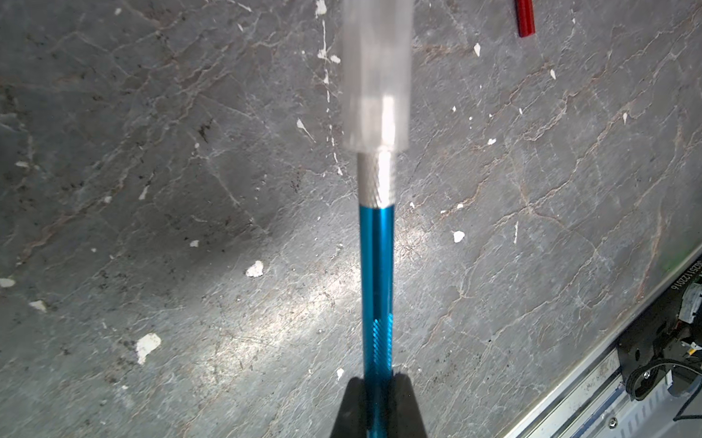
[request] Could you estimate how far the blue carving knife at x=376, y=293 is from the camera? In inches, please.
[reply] 2.9 inches.
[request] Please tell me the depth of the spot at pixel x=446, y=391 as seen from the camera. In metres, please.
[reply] 0.202 metres.
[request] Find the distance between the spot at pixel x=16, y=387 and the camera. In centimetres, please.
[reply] 13.2 centimetres.
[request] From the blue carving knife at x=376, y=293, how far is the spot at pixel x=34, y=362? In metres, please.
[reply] 0.142 metres.
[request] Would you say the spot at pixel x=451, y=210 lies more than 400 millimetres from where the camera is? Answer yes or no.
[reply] No.
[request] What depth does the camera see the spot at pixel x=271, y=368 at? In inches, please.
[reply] 6.4 inches.
